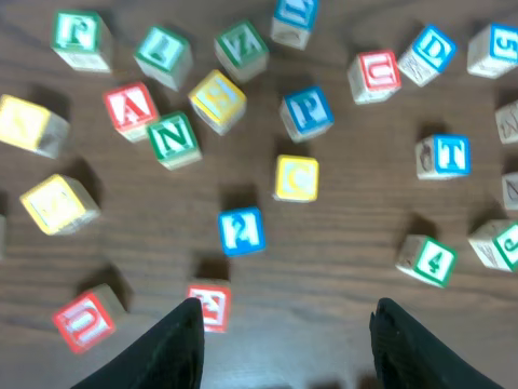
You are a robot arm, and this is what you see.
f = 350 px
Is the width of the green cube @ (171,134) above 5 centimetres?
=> No
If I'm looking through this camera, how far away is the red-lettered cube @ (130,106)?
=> Roughly 24.8 centimetres
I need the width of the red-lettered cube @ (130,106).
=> Roughly 3.1 centimetres
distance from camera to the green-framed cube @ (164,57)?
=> Roughly 25.5 centimetres
